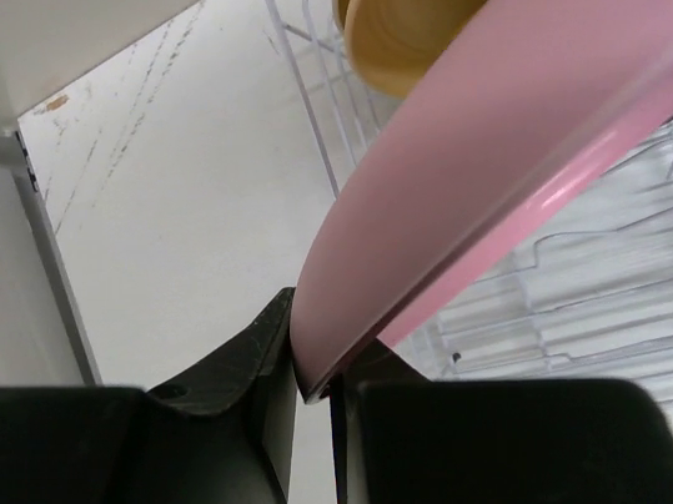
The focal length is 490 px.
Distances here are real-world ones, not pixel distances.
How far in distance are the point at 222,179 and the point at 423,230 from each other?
371 mm

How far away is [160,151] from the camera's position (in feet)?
1.455

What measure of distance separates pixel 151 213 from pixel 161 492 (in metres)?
0.442

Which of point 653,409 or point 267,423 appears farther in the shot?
point 267,423

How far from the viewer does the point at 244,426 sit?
6.4cm

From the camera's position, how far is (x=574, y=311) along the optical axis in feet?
1.119

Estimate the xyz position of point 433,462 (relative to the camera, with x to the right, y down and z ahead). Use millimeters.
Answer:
(6, 13, 31)

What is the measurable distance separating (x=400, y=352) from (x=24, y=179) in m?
0.469

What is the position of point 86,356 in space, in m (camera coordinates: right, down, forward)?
(-0.258, 0.107, 0.498)

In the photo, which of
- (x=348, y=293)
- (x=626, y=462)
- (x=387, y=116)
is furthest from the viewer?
(x=387, y=116)

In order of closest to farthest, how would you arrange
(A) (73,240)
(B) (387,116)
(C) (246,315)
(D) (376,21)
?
1. (D) (376,21)
2. (B) (387,116)
3. (C) (246,315)
4. (A) (73,240)

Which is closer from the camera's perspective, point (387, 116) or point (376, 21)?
point (376, 21)

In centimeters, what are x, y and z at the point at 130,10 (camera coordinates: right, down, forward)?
(-17.2, -20.2, 40.0)

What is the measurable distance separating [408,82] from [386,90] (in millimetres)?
13

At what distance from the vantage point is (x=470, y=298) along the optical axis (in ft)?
1.195

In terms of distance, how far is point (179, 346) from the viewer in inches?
17.89

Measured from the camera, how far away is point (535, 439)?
31 millimetres

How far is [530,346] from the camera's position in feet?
1.157

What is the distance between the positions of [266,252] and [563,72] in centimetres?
36.6

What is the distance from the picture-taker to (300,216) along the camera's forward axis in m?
0.403

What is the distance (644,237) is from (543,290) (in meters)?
0.072

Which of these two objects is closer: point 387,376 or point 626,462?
point 626,462

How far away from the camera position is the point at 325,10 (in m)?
0.380
